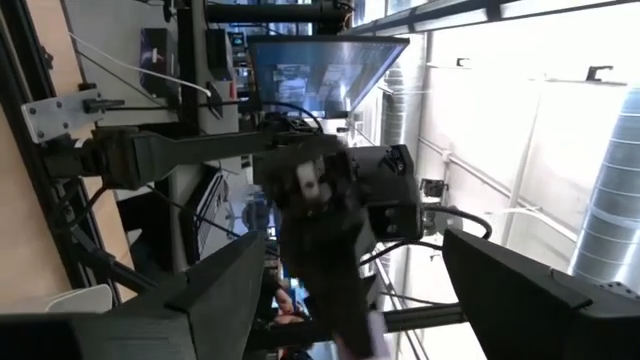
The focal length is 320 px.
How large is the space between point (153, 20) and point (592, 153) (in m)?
3.77

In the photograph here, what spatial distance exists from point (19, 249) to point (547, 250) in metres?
3.18

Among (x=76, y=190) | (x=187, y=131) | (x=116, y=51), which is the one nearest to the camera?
(x=76, y=190)

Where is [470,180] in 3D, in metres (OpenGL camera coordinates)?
(1.640, 0.034, -3.578)

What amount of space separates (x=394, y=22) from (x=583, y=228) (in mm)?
2399

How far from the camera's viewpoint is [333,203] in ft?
0.67

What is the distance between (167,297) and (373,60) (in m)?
1.00

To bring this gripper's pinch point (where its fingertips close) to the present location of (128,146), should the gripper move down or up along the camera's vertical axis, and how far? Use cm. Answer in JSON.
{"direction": "up", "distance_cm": 6.8}

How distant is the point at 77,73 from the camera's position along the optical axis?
1.773 feet

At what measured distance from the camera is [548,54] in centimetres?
248.9

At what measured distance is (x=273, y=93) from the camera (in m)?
1.21

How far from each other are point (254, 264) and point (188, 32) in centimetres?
90.1

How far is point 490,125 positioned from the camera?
126.01 inches

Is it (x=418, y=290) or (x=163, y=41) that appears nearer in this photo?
(x=163, y=41)

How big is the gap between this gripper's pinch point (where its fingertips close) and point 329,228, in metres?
0.09

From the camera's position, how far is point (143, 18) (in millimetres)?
2795

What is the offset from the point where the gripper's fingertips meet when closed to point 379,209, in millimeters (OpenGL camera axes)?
(35, -2, -148)

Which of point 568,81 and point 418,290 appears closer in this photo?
point 568,81

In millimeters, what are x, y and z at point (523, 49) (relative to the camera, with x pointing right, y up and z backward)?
(1708, 1140, -2725)

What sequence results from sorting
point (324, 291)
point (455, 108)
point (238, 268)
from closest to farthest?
point (238, 268) → point (324, 291) → point (455, 108)

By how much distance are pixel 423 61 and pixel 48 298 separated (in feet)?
14.82

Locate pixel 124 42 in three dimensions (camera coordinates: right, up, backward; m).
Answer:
(-1.512, 1.078, -2.448)

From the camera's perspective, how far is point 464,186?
3682 millimetres

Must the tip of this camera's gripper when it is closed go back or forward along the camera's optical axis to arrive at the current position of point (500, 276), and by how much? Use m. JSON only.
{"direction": "back", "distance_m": 0.033}

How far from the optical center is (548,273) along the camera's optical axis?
7.1 centimetres

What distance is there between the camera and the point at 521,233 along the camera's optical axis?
2.89m

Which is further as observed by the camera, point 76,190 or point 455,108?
point 455,108
